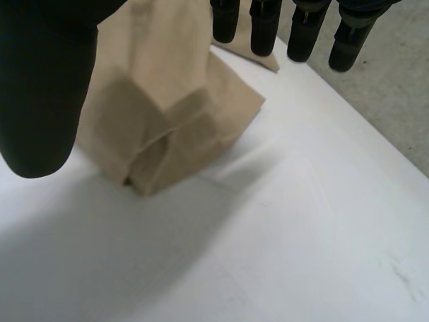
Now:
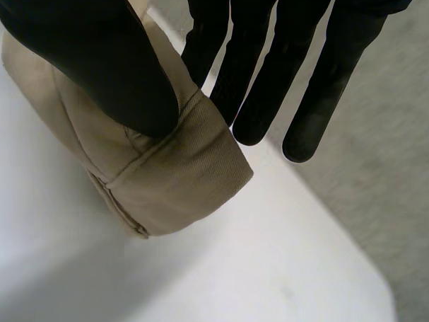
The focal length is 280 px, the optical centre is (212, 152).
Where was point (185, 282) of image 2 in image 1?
[260, 273]
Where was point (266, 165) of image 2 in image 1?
[333, 110]
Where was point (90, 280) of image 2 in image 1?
[102, 287]
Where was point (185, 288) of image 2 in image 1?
[262, 284]
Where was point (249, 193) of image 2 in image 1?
[322, 142]
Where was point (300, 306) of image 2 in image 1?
[422, 295]
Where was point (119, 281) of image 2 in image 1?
[153, 283]
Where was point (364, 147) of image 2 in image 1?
out of view
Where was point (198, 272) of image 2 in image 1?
[276, 256]
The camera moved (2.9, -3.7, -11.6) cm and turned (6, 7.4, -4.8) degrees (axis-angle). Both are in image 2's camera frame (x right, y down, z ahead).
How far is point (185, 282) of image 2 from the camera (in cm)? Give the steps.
Same point in image 1: (260, 273)
Lens distortion: small
Corrected for the turn = (260, 273) rotated by (-6, -7.4, 4.8) degrees = (213, 310)
Shift in x = 213 - 185 = 28 px
Pixels from centre = 213 - 212 = 1 px
Depth = (focal length · move right - pixels from centre · move ahead) / shift = (280 · 2.9 - 1 · (-11.6)) / 28 = (812 - (-11.6)) / 28 = 823.6 / 28 = 29.4 cm
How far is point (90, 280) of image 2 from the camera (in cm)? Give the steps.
Same point in image 1: (102, 287)
Lens distortion: small
Corrected for the turn = (102, 287) rotated by (-6, -7.4, 4.8) degrees = (35, 323)
Shift in x = 35 - 90 = -55 px
Pixels from centre = 35 - 212 = -177 px
Depth = (focal length · move right - pixels from centre · move ahead) / shift = (280 · 2.9 - (-177) · (-11.6)) / (-55) = (812 - 2053.2) / (-55) = -1241.2 / (-55) = 22.6 cm
